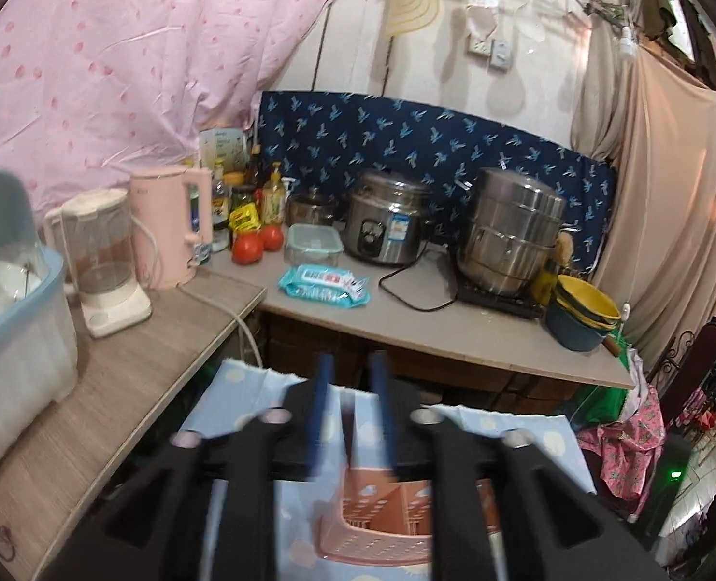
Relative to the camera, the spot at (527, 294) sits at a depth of 31.3 inches.
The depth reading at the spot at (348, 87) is 38.2 inches.
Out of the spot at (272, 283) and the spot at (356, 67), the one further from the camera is the spot at (356, 67).
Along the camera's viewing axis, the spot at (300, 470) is 2.6 inches out.
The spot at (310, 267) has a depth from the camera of 27.9 inches.
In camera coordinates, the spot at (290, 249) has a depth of 32.2 inches.
